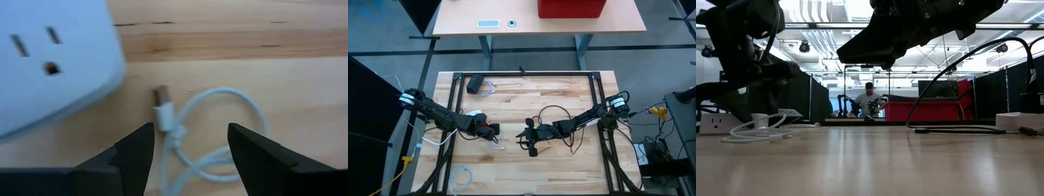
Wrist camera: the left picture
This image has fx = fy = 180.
TCP vertical move in camera frame for the white power strip at column 54, row 60 = Up
the white power strip at column 54, row 60 camera range = 2.7 inches
required lateral move for the white power strip at column 54, row 60 = Left
